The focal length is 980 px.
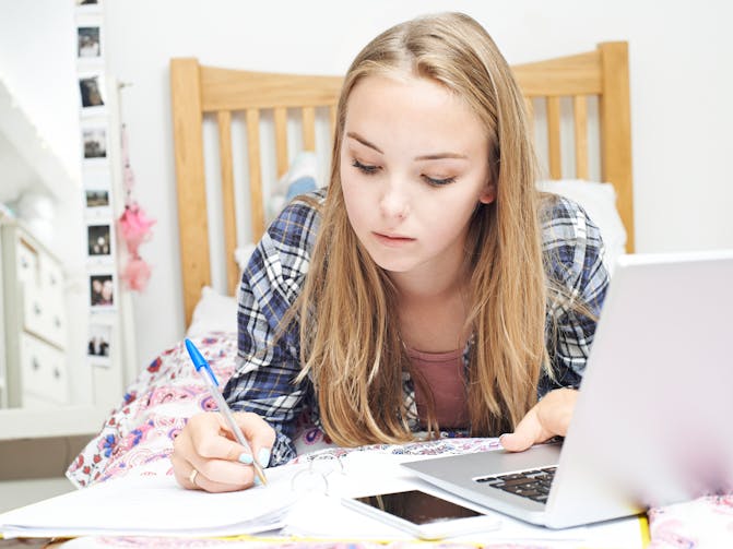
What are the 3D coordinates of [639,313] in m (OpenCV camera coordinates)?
(0.15, 0.02, 0.54)

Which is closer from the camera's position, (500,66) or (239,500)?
(239,500)

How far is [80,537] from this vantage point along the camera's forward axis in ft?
2.06

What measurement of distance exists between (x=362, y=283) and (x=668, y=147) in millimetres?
1548

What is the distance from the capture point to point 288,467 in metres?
0.87

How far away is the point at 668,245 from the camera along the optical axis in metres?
2.45

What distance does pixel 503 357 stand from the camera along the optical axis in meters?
1.11

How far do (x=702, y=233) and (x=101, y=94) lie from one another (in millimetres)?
1474

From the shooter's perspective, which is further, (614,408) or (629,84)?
(629,84)

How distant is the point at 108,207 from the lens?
211cm

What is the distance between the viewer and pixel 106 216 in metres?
2.11

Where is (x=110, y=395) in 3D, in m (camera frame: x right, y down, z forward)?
(-0.57, 0.27, 2.16)

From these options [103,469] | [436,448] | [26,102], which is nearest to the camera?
[436,448]

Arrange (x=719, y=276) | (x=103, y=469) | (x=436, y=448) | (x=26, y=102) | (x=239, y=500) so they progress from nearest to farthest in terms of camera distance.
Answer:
(x=719, y=276) → (x=239, y=500) → (x=436, y=448) → (x=103, y=469) → (x=26, y=102)

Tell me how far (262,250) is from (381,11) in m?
1.39

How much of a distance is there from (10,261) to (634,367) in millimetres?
1900

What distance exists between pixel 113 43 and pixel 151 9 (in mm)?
123

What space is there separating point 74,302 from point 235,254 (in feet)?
1.26

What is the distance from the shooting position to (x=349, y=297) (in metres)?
1.12

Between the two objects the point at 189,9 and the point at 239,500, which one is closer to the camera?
the point at 239,500

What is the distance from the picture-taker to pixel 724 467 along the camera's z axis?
2.23 ft

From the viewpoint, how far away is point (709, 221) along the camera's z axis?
2.43 m

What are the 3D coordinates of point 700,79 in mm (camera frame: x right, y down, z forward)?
(823, -482, 2414)
